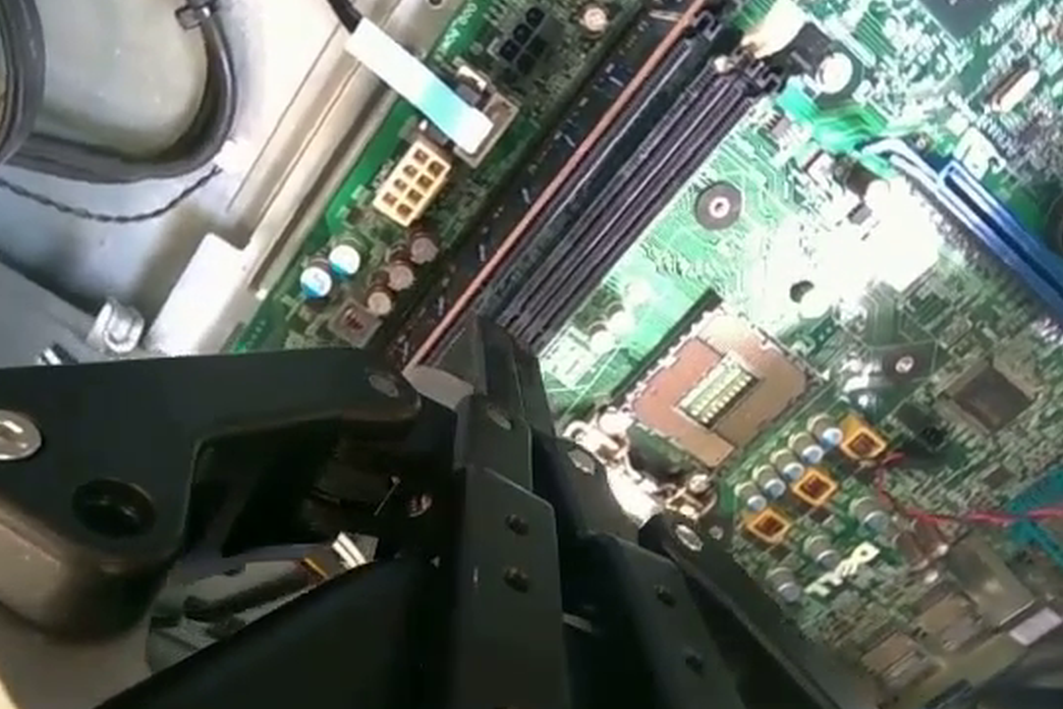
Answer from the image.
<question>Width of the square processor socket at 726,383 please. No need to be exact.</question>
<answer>4 cm</answer>
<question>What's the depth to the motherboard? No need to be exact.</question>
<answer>20 cm</answer>
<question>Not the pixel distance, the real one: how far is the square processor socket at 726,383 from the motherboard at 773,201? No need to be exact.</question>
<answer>5 cm</answer>
